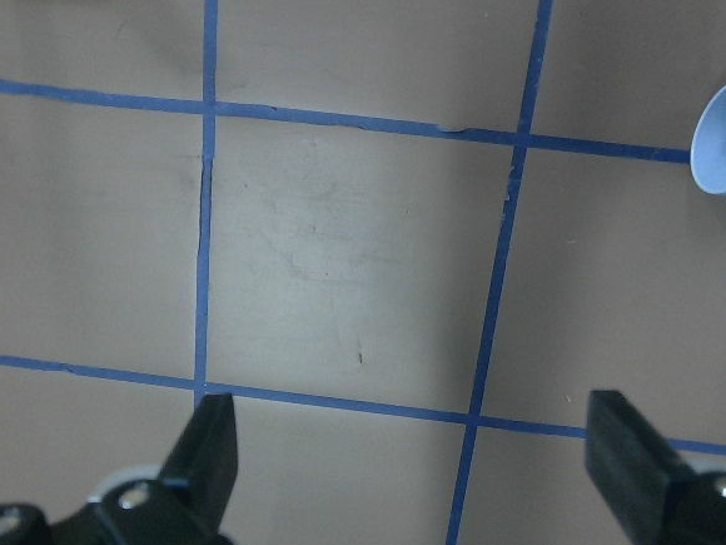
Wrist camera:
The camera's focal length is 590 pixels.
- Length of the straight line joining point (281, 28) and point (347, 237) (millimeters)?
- approximately 165 millimeters
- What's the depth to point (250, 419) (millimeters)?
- approximately 522 millimeters
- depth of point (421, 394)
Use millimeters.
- approximately 504 millimeters
